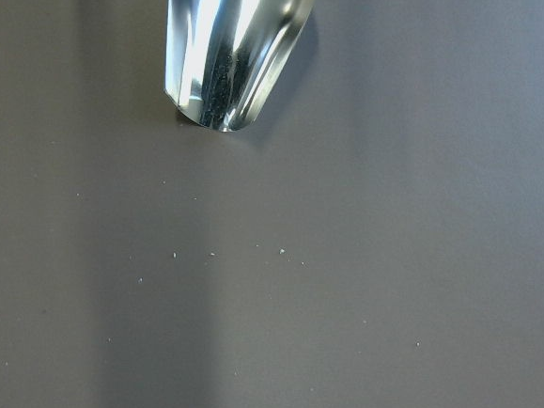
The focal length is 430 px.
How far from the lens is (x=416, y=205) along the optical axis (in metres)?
0.319

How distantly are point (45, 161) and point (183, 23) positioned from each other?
146 mm

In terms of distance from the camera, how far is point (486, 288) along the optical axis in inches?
12.51

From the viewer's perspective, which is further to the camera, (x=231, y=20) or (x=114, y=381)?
(x=114, y=381)

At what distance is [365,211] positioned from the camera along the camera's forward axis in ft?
1.049

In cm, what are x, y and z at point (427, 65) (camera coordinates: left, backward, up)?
(-11.3, -31.7, 10.0)

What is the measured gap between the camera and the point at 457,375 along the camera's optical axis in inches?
12.57

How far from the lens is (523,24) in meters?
0.315

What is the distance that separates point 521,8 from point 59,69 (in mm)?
342

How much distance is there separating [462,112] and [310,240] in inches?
5.66

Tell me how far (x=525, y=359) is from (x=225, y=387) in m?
0.221

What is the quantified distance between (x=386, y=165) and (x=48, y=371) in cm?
29.9

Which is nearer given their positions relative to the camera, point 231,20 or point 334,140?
point 231,20

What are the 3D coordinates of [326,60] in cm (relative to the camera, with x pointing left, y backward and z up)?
(-4.0, -31.9, 10.5)

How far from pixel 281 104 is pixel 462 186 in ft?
0.475

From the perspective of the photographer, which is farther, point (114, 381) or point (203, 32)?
point (114, 381)

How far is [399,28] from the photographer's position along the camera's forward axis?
31.8 centimetres

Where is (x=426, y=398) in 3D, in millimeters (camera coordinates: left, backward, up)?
(-113, -320, -143)

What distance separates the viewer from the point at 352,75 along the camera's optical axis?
319mm

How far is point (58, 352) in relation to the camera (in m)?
0.327

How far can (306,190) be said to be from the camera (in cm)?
32.1
